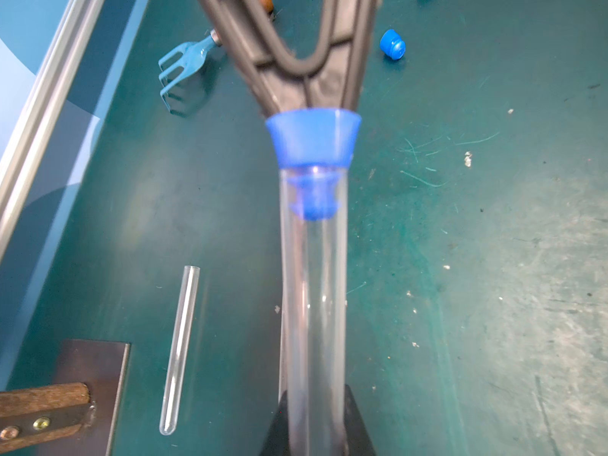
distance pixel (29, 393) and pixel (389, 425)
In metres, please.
0.340 metres
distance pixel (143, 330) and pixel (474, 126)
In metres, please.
0.361 metres
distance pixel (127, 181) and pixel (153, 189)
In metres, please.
0.064 metres
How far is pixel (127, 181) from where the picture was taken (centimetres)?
37.4 centimetres
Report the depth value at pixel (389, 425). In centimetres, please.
15.8 centimetres
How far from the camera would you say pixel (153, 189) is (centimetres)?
34.2 centimetres
